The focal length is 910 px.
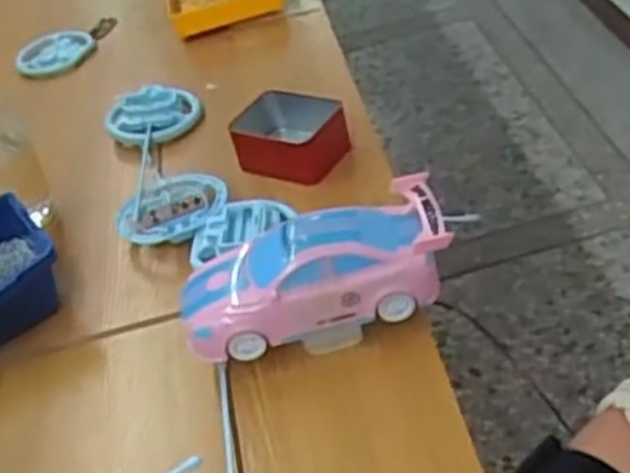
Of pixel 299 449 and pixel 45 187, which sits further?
pixel 45 187

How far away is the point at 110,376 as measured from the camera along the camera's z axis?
71.5cm

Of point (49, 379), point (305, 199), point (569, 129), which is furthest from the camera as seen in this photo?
point (569, 129)

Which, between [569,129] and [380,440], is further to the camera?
[569,129]

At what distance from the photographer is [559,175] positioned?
1.714 metres

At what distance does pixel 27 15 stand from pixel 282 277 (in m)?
0.747

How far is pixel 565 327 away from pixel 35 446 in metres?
1.038

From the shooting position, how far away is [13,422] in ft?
2.291

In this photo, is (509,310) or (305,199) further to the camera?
(509,310)

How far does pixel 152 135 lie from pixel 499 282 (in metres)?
0.872

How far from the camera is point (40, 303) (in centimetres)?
74.2

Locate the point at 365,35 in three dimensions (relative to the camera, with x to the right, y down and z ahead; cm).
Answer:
(11.0, -44.0, 197.1)

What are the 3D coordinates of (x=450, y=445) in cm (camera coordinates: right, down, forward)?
(9.1, 13.9, 61.7)

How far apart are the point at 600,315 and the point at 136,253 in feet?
3.176

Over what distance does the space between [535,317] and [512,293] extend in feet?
0.189

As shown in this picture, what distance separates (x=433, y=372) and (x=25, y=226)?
0.361 m

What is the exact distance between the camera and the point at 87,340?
2.440ft

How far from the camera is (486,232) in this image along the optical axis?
1652 mm

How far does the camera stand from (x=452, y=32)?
1.907 metres

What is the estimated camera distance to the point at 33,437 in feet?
2.281

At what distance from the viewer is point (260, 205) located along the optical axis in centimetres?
76.4

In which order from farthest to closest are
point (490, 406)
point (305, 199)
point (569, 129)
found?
point (569, 129), point (490, 406), point (305, 199)

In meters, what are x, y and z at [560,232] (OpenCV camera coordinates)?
(0.443, -0.009, 1.644)
